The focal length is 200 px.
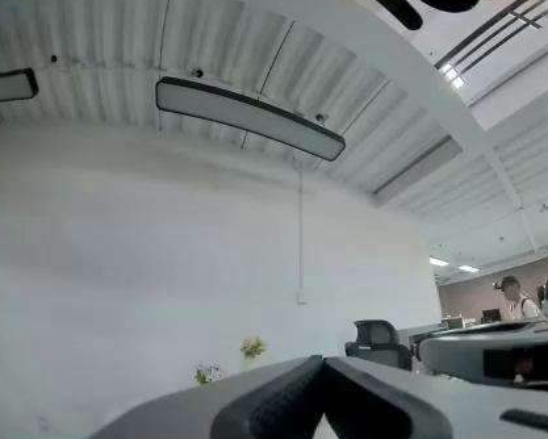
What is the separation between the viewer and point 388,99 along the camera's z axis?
119.4 cm

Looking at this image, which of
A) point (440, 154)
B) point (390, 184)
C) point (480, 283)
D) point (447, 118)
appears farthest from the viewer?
point (480, 283)

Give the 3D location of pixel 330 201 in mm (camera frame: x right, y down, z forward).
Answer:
(512, -176, 1800)

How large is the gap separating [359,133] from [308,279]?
122.8cm

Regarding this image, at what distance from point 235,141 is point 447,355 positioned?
5.981 feet

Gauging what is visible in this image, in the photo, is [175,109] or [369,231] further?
[369,231]

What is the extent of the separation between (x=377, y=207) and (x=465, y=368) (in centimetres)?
221.8

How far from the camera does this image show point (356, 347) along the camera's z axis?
950mm

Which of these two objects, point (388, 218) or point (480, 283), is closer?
point (388, 218)

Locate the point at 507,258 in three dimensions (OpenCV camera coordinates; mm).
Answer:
(5518, 597, 2647)

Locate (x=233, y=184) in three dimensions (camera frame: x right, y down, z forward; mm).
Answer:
(-308, -265, 1558)

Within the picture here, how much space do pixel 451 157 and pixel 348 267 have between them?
1.314 m

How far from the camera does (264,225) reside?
58.03 inches

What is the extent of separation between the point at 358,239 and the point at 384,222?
516 millimetres

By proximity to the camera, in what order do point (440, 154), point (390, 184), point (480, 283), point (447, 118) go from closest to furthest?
point (447, 118)
point (440, 154)
point (390, 184)
point (480, 283)

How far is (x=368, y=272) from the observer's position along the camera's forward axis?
1.556 m

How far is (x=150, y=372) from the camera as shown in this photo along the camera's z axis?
811mm

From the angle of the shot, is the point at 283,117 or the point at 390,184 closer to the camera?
the point at 283,117

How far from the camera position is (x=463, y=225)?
2137 millimetres

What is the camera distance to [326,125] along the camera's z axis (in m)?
1.479

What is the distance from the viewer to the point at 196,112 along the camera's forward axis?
1109 millimetres

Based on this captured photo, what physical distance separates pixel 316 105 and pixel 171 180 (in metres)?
1.123

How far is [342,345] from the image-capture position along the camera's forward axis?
1176mm
